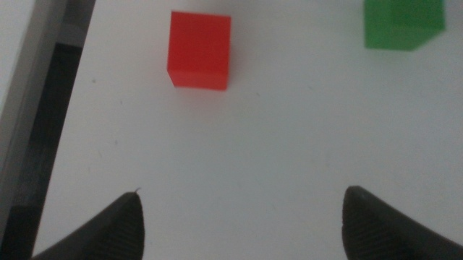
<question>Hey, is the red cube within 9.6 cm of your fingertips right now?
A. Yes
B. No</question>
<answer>B.</answer>
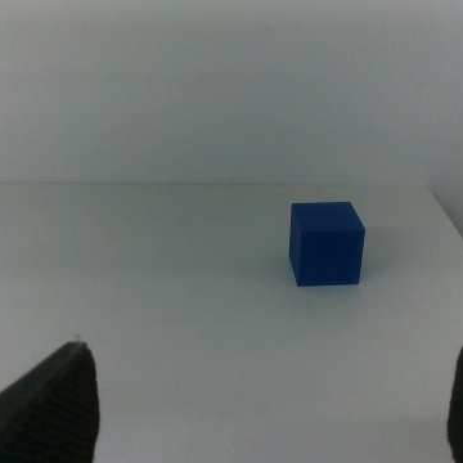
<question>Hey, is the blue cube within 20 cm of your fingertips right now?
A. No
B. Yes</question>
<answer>A.</answer>
